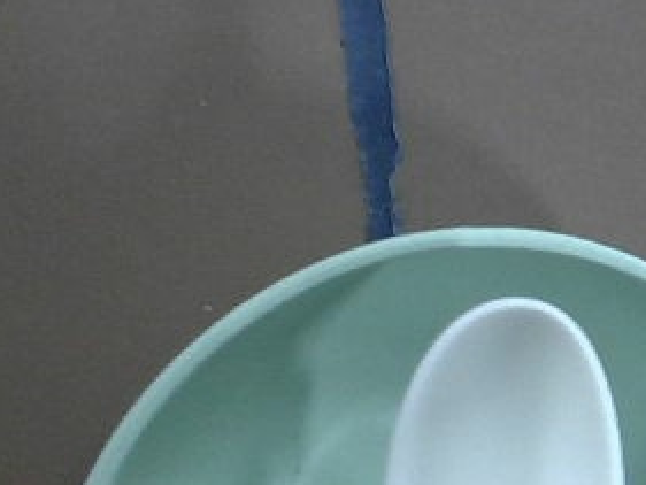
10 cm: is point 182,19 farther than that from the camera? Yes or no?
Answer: Yes.
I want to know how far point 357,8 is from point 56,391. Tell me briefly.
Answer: About 9.8 cm apart.
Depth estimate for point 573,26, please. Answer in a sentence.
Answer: I'd say 21.9 cm.
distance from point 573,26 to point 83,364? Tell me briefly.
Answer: About 12.2 cm.
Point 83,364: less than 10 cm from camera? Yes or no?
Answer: No.
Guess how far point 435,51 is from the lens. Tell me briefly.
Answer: 21.8 cm.
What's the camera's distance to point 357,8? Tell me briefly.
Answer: Roughly 21.6 cm from the viewpoint.
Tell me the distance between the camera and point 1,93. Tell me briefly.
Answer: Estimated at 21.4 cm.
